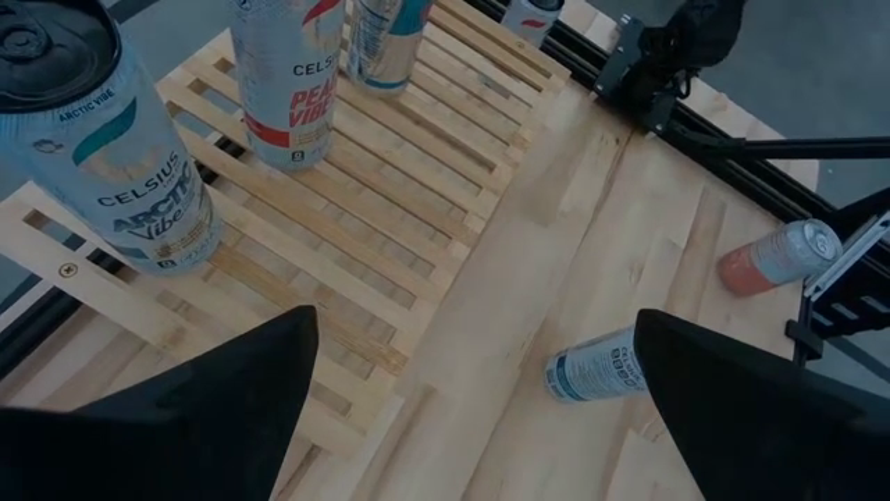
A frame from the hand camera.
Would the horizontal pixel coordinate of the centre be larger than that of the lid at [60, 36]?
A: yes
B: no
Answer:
A
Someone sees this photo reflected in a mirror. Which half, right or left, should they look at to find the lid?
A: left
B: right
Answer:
B
